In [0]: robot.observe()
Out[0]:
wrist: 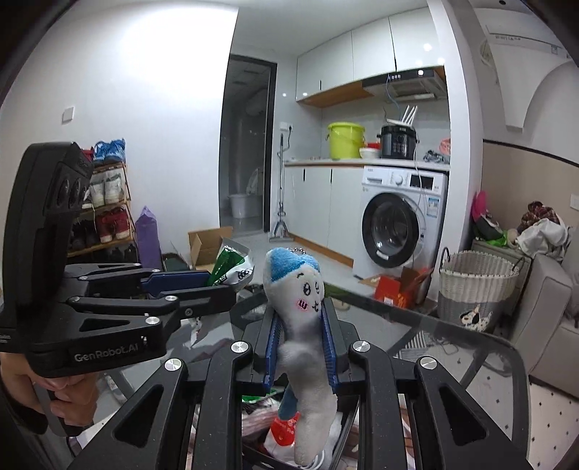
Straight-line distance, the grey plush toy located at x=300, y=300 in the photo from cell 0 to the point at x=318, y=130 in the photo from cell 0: 284.3cm.
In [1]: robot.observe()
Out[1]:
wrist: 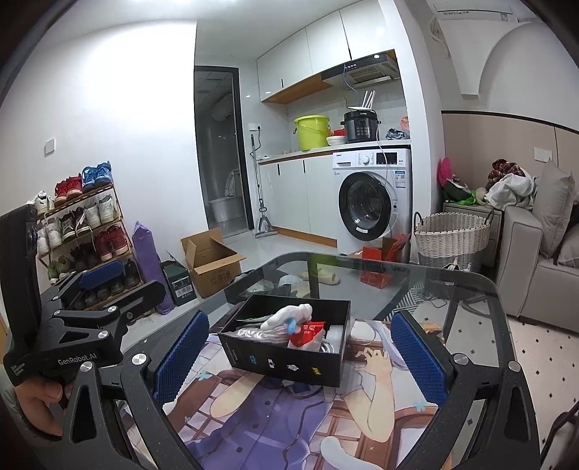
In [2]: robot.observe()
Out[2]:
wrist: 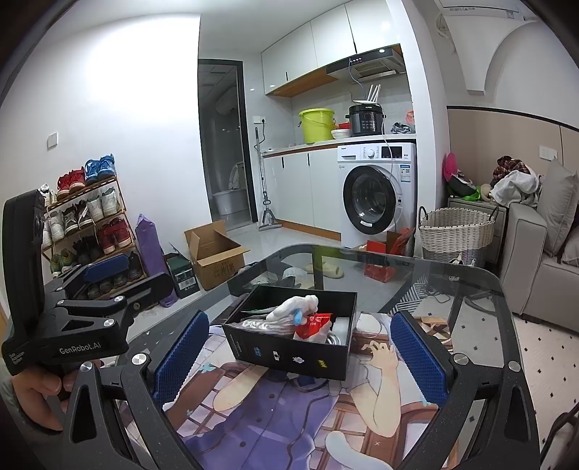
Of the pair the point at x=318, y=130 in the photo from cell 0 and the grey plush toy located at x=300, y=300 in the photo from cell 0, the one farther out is the point at x=318, y=130 in the photo from cell 0.
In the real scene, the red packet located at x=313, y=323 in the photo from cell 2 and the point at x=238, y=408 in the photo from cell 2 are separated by 15.6cm, point to point.
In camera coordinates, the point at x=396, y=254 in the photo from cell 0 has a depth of 126.1cm.
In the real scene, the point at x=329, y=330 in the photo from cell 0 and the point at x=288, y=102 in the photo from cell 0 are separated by 273.6cm, point to point.
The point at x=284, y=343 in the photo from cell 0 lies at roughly 9.7cm from the camera.
